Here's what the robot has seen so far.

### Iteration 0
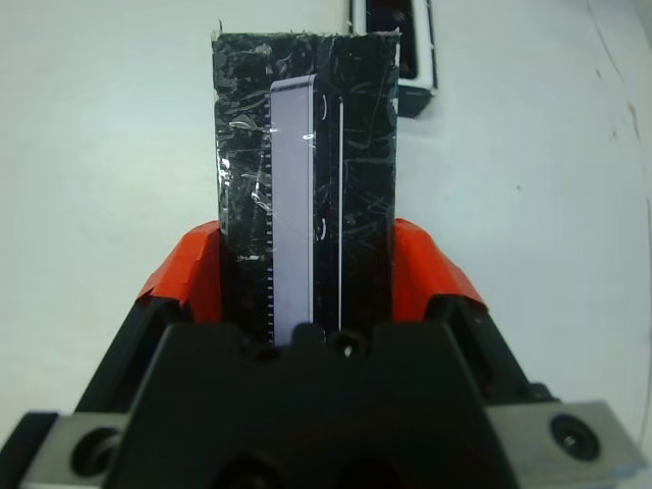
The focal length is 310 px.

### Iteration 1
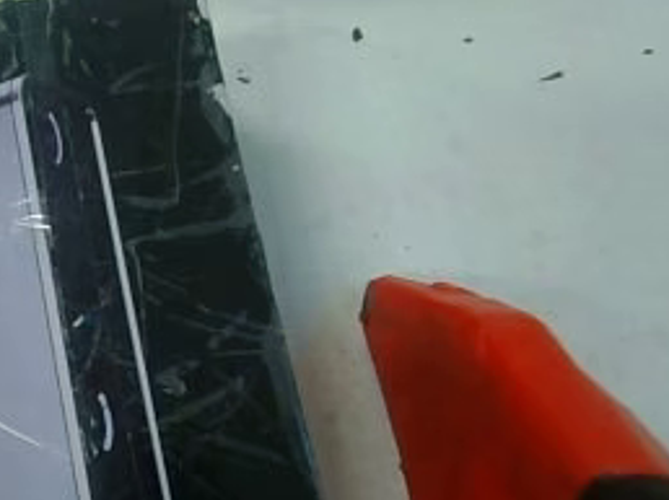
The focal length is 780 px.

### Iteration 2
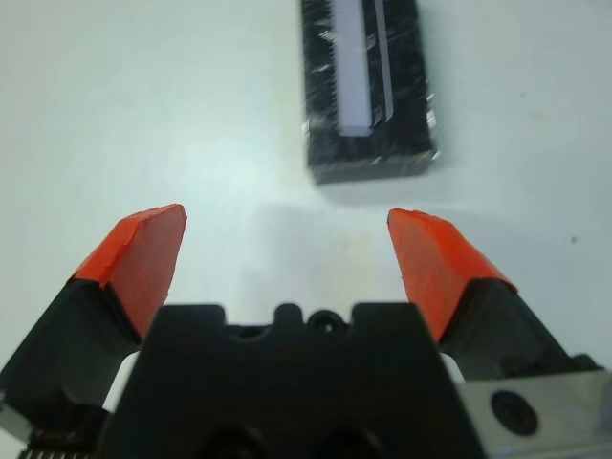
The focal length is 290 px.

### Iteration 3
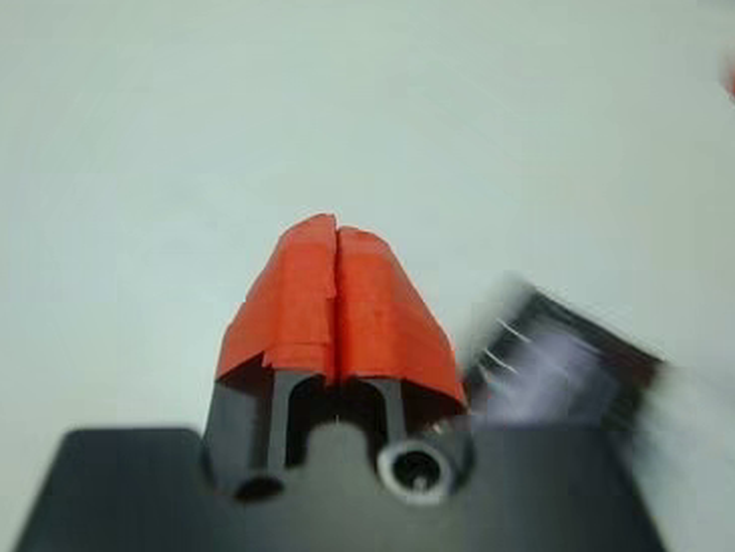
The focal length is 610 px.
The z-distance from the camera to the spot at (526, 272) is 0.265 m.
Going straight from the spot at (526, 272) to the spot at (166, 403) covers 0.159 m.
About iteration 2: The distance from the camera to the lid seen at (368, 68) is 0.136 m.
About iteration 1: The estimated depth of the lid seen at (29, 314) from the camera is 0.097 m.
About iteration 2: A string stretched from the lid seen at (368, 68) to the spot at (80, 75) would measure 0.220 m.
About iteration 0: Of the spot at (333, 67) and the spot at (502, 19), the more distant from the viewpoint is the spot at (502, 19).
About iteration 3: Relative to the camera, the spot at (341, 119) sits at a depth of 0.333 m.
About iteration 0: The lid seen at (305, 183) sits 0.109 m from the camera.
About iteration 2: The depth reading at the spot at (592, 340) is 0.114 m.
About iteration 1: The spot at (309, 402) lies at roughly 0.123 m from the camera.
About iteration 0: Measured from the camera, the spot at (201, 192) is 0.160 m away.
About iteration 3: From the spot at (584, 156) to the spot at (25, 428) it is 0.311 m.
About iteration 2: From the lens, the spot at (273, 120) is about 0.170 m away.
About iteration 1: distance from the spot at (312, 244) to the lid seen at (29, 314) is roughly 0.051 m
